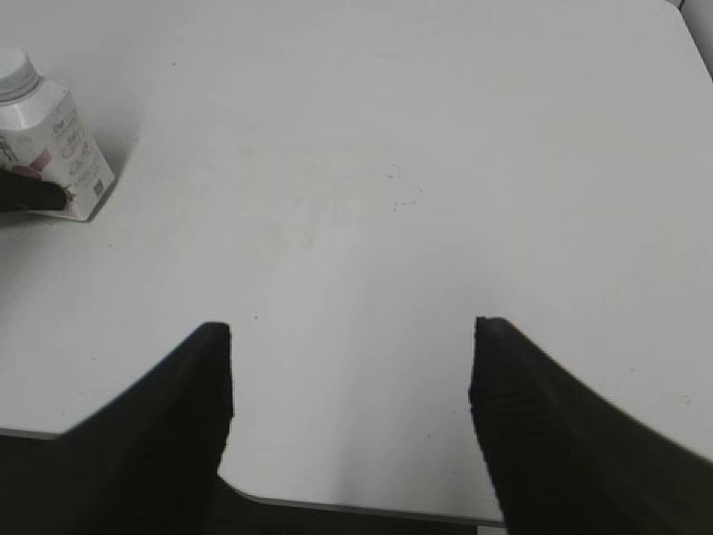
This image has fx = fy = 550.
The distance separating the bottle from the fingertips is 14.1 inches.
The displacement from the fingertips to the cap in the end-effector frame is 8.5 inches to the left, 1.0 inches up and 11.2 inches forward.
